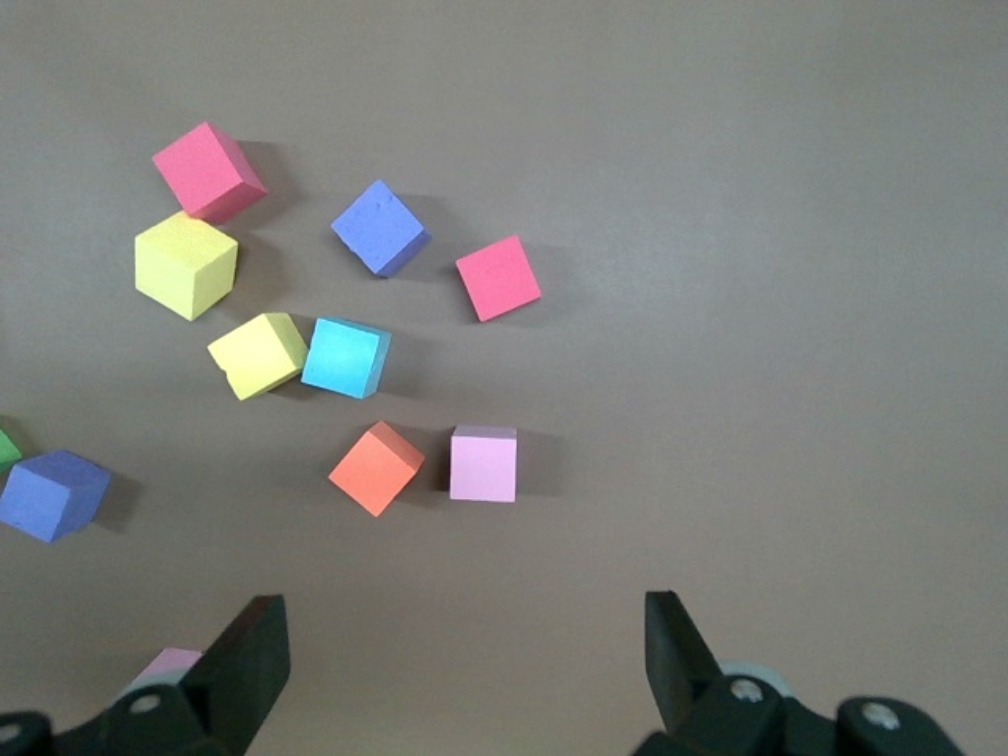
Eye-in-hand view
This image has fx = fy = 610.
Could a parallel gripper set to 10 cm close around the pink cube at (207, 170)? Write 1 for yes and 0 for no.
1
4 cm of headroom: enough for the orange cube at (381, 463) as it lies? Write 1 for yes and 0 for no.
0
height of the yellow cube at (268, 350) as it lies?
The yellow cube at (268, 350) rises 5.8 cm from the tabletop.
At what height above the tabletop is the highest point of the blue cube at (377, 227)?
Measured up from the tabletop, the highest point of the blue cube at (377, 227) is at 6.2 cm.
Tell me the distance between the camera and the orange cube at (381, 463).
By my estimate, the orange cube at (381, 463) is 55.7 cm from the camera.
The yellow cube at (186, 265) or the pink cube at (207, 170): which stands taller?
The one that's taller is the yellow cube.
